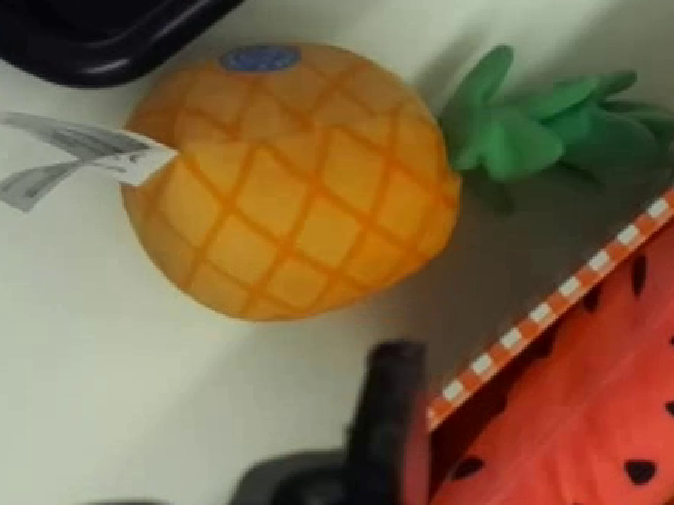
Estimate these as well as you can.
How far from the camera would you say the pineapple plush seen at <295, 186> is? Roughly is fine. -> 314 mm.
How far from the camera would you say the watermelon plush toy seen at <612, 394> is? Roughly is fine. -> 298 mm.
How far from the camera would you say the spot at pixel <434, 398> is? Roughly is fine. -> 305 mm.
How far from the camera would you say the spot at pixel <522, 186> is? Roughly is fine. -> 391 mm.
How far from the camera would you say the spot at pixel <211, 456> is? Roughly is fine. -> 414 mm.
